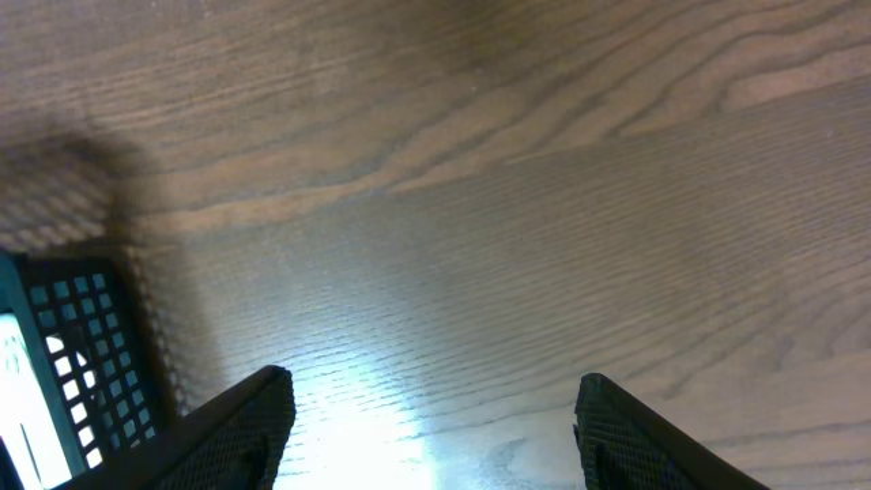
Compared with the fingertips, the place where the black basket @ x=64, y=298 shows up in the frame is higher.
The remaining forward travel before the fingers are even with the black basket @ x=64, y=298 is 12 centimeters.
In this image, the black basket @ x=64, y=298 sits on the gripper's left.
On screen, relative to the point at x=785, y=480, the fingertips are higher.
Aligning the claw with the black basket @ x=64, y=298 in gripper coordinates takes 19 centimeters left and 5 centimeters down.
